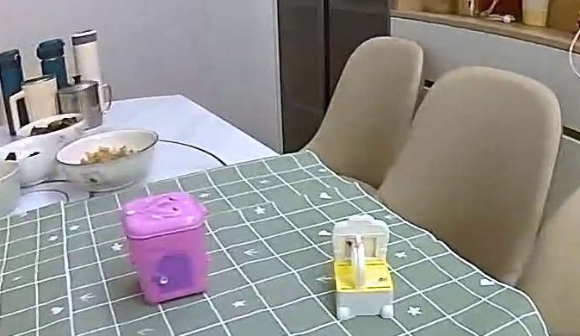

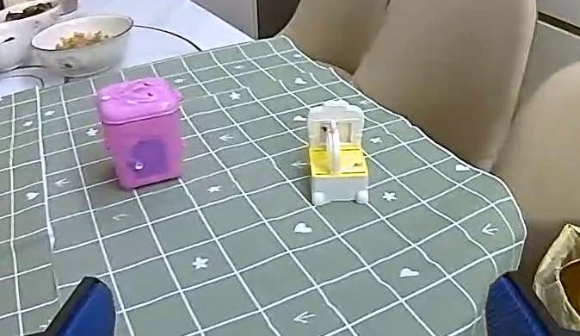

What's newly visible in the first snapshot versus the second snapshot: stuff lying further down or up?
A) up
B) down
A
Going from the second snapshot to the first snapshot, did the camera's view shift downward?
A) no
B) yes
A
